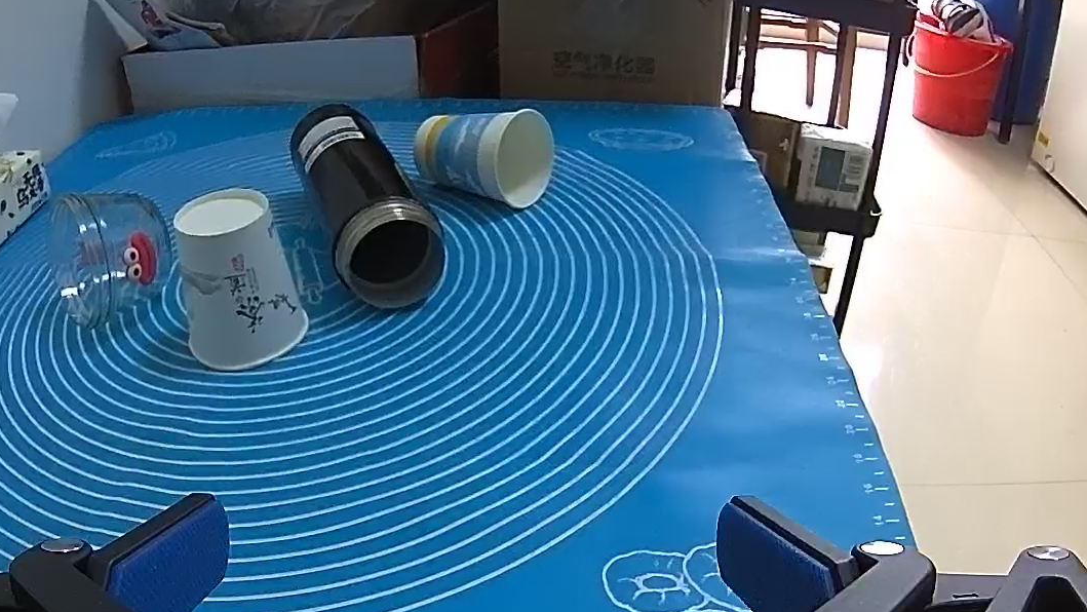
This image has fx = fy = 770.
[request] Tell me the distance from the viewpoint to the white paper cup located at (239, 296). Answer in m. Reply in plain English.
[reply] The camera is separated from the white paper cup located at (239, 296) by 0.377 meters.
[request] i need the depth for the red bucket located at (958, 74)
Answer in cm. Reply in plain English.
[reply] The estimated depth of the red bucket located at (958, 74) from the camera is 187.0 centimeters.
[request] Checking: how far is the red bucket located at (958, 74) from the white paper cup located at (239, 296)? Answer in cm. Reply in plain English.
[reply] In the real scene, the red bucket located at (958, 74) and the white paper cup located at (239, 296) are separated by 224.8 centimeters, point to point.
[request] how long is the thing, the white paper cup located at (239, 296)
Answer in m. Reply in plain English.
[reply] The length of the white paper cup located at (239, 296) is about 0.094 meters.
